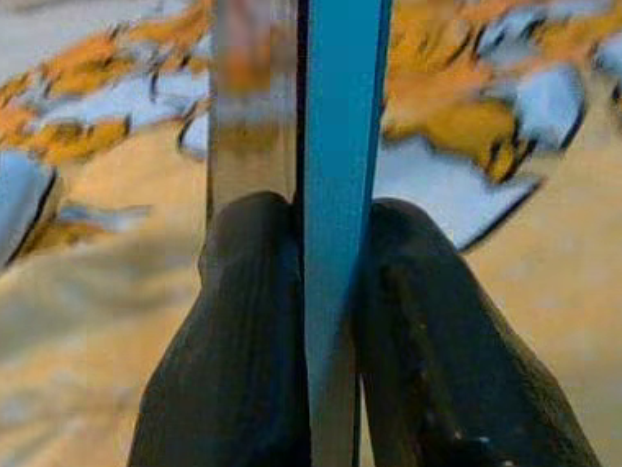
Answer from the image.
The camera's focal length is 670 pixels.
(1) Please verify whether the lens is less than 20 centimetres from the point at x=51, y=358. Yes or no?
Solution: No
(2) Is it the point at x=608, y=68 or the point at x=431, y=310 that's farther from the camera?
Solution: point at x=608, y=68
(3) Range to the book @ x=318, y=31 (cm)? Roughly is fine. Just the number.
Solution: 7
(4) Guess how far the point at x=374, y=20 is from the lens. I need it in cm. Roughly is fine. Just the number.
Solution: 7
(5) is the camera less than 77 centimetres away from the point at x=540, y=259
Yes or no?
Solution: Yes
